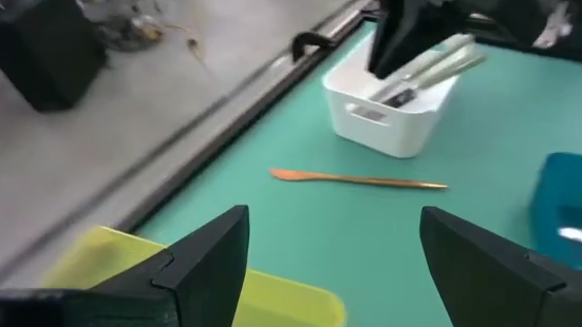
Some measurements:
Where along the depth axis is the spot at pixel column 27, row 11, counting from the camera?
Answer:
1853 mm.
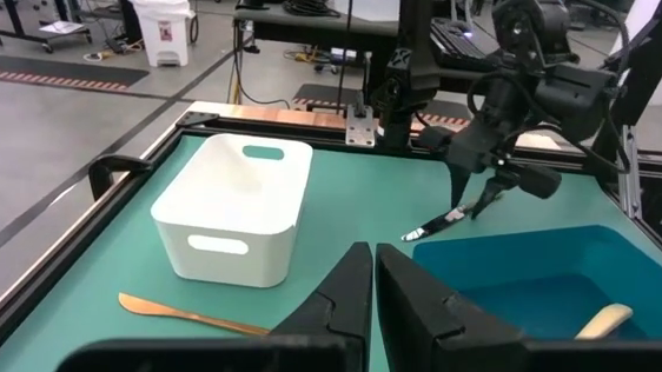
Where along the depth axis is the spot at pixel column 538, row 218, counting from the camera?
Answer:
547 mm.
